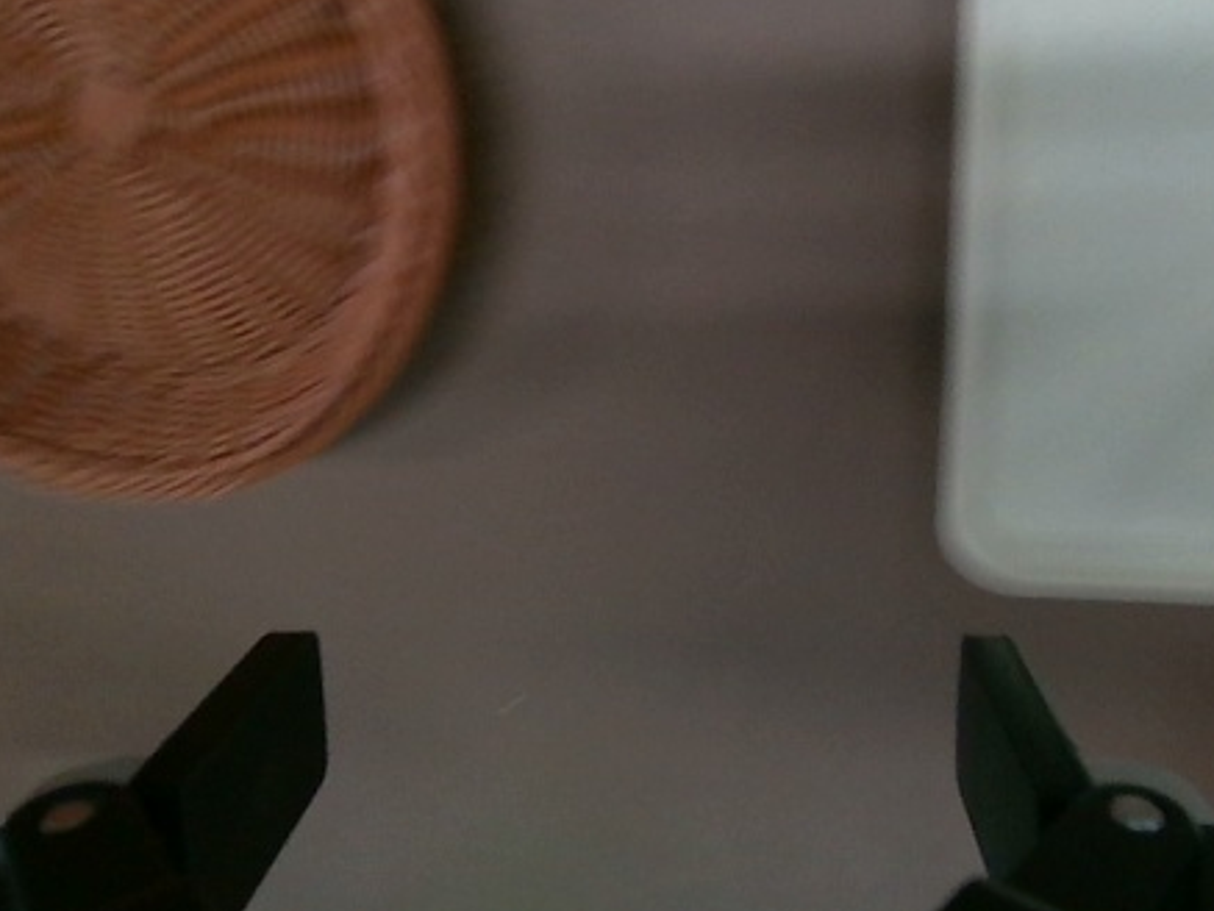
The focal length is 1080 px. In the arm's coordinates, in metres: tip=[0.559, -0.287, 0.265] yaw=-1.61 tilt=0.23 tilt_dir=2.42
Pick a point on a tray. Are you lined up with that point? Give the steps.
Tray: pixel (1143, 179)
Spot straight below the gripper: (791, 214)
Gap right in the image ≈ 0.123 m
Gap up in the image ≈ 0.018 m
Image right, in the arm's axes = (cos(yaw), sin(yaw)) = (cos(-1.61), sin(-1.61)) = (-0.039, -0.999)
Image up, in the arm's axes = (-sin(yaw), cos(yaw)) = (0.999, -0.039)
Move = gap right × image right + gap up × image up = 0.123 × (-0.039, -0.999) + 0.018 × (0.999, -0.039) = (0.013, -0.124) m
Target = tip + move = (0.559, -0.287) + (0.013, -0.124) = (0.572, -0.411) m
Length of the move = √(0.013² + (-0.124)²) = 0.125 m
Lined up (within 0.02 m)? 0.125 ≥ 0.02, so no
